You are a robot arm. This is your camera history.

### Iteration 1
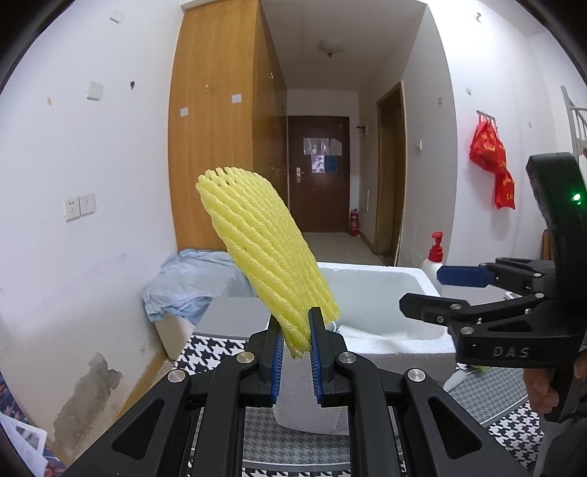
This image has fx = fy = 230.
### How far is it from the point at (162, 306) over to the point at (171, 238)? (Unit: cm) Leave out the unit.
55.6

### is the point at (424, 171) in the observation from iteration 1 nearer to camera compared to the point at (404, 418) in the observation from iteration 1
Nope

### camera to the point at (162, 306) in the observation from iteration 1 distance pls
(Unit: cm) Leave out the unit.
98.0


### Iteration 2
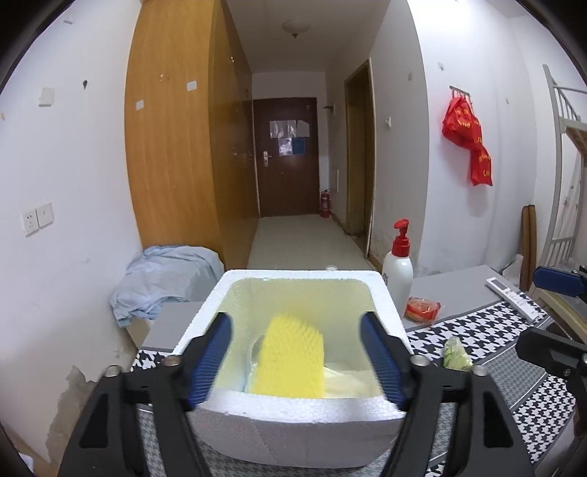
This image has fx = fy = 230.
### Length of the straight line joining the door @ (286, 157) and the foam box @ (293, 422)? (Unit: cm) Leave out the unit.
377.2

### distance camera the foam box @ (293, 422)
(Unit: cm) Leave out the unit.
9.9

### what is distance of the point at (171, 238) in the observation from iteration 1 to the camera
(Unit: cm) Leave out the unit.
136.0

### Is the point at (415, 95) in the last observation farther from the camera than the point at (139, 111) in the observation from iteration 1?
Yep

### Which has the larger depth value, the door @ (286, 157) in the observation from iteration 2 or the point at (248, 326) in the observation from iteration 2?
door @ (286, 157) in the observation from iteration 2

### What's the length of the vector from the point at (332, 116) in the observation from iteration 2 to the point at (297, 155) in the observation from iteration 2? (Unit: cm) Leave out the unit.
88.6

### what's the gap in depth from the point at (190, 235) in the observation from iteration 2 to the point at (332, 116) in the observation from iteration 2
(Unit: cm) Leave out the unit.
160.8

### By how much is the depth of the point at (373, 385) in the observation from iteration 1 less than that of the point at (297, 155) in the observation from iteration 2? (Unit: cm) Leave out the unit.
340.8

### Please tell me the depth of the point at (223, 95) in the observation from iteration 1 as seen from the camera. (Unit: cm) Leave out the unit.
108.1

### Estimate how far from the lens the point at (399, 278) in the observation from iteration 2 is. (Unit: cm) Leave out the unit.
30.1

